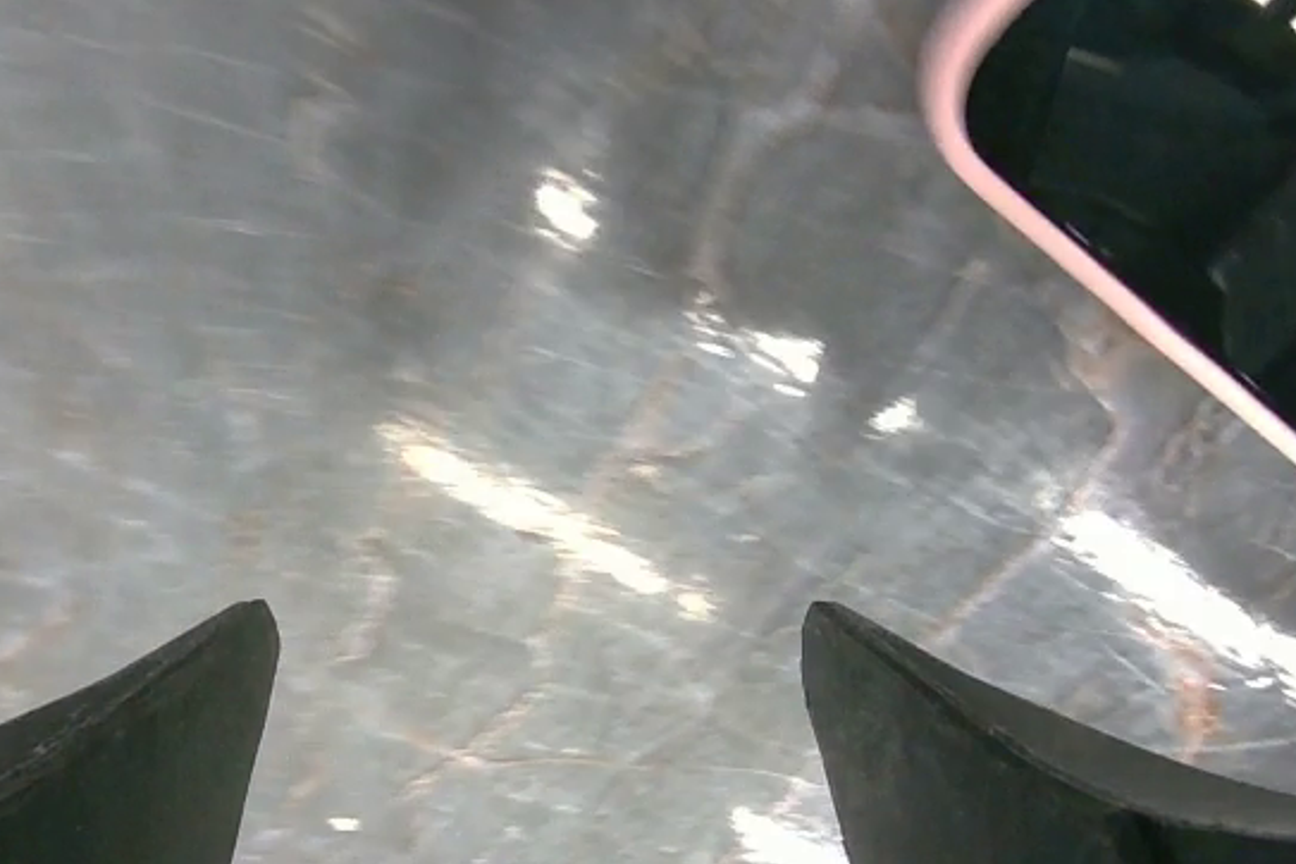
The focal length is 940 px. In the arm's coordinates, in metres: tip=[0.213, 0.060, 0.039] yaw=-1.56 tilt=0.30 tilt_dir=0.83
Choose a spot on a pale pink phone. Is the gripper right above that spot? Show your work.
Pale pink phone: pixel (1165, 27)
Spot straight below the gripper: (577, 492)
Gap right in the picture ≈ 0.068 m
Gap up in the picture ≈ 0.085 m
Picture right, in the arm's axes = (cos(yaw), sin(yaw)) = (cos(-1.56), sin(-1.56)) = (0.011, -1.000)
Picture up, in the arm's axes = (-sin(yaw), cos(yaw)) = (1.000, 0.011)
Move = gap right × picture right + gap up × picture up = 0.068 × (0.011, -1.000) + 0.085 × (1.000, 0.011) = (0.086, -0.067) m
New position = tip + move = (0.213, 0.060) + (0.086, -0.067) = (0.299, -0.007) m
Distance to move = √(0.086² + (-0.067)²) = 0.109 m
Lined up (within 0.02 m)? 0.109 ≥ 0.02, so no
